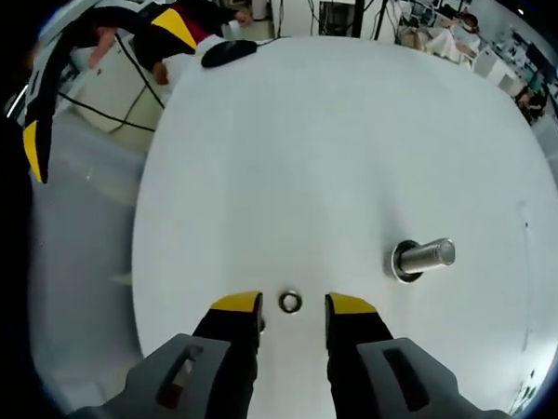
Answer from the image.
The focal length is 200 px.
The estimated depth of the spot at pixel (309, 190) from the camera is 176 mm.
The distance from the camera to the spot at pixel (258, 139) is 202 mm.
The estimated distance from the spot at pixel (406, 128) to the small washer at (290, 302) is 234 mm.
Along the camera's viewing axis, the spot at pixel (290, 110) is 214 mm out.
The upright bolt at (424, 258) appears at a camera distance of 98 mm.
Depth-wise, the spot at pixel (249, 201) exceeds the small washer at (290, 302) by 33 mm.
